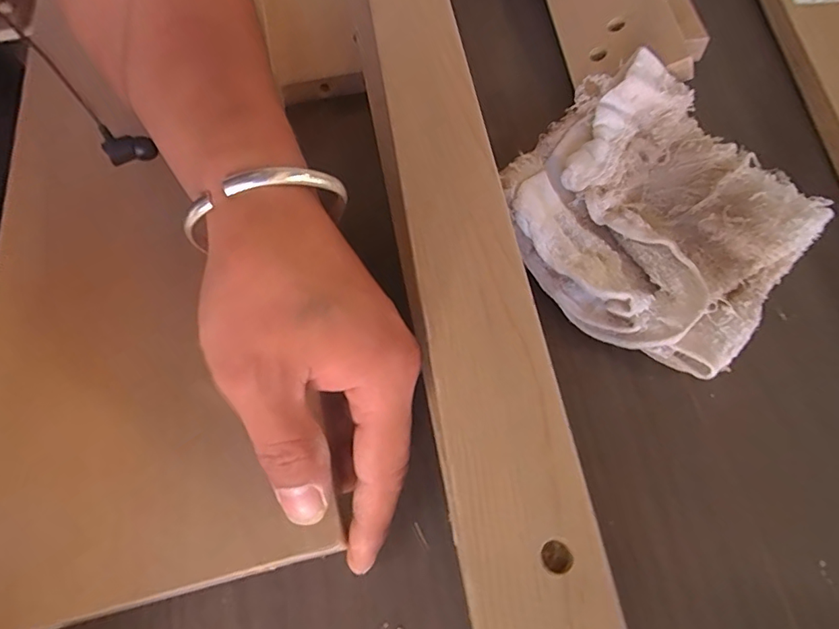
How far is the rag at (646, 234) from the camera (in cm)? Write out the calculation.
Edge pixels: (518, 155), (746, 346)
True size ≈ 16.7 cm
Size in the image = sqrt((746 - 518)^2 + (346 - 155)^2) = 297 px
Focal length ≈ 510 px
Depth = focal length * true size / size in the image = 510 * 16.7 / 297 = 28.7 cm
